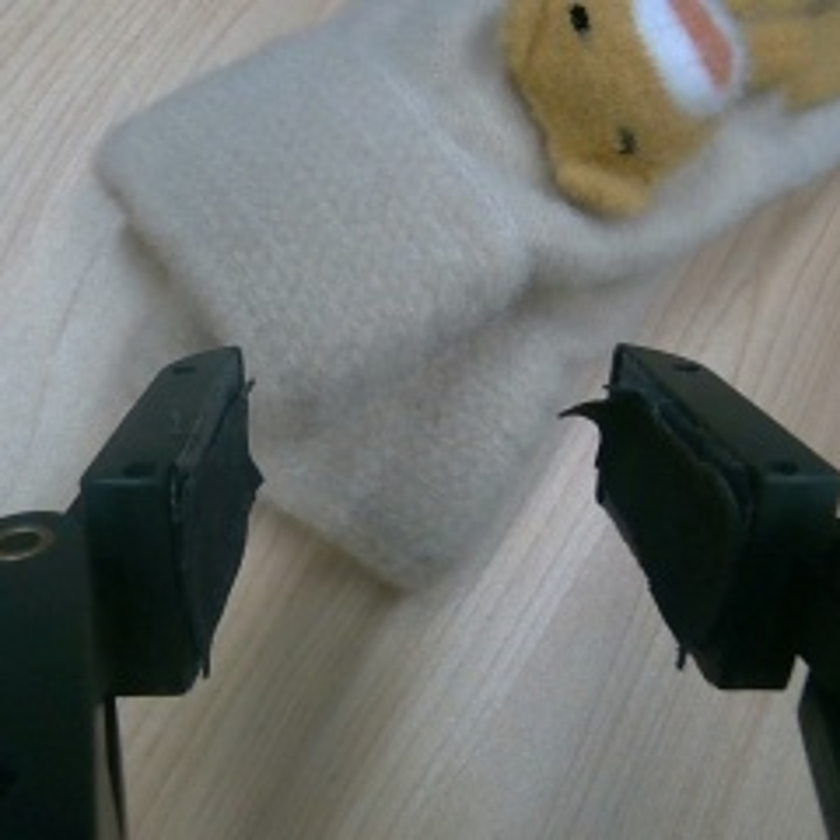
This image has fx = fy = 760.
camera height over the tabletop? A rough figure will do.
Approximately 148mm
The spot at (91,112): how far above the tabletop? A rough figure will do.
Approximately 0mm
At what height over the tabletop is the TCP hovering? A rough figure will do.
Approximately 48mm
